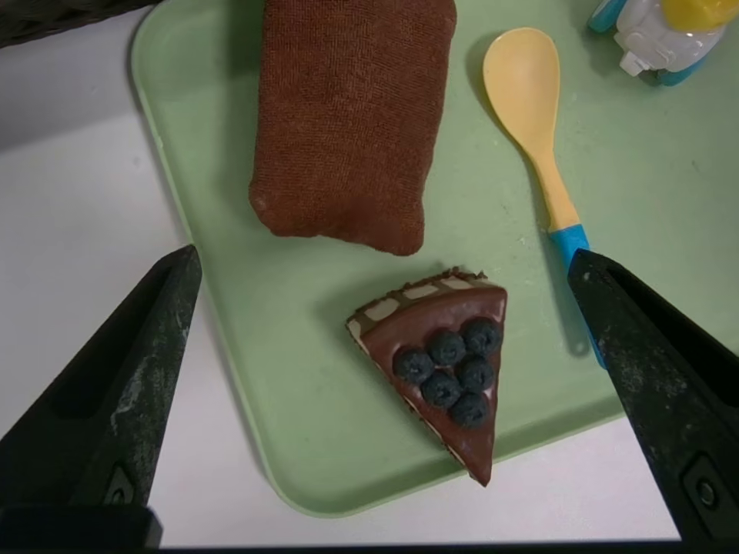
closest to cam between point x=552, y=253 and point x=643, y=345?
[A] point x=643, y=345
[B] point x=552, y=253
[A]
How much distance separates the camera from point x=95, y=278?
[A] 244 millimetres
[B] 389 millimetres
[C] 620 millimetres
[A]
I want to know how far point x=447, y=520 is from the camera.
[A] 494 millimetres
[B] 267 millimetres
[B]
